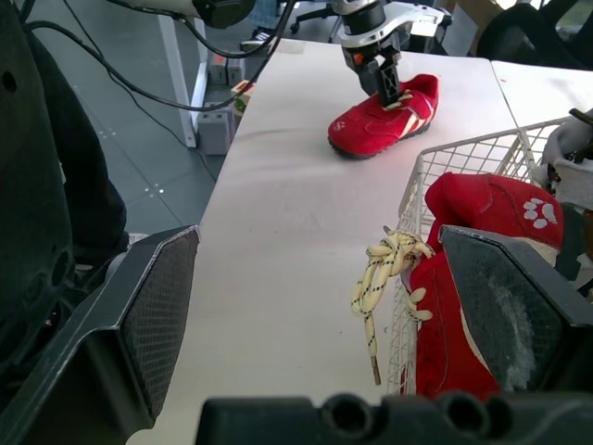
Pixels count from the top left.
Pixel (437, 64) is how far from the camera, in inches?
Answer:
Its depth is about 23.5 in.
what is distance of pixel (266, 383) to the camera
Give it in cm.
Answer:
Close to 27.3 cm.
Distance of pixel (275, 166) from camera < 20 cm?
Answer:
No.
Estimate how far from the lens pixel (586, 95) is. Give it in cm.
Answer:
54.6 cm from the camera.
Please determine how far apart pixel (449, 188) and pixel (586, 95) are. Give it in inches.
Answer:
Roughly 21.7 in in a straight line.
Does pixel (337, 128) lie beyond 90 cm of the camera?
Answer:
No.
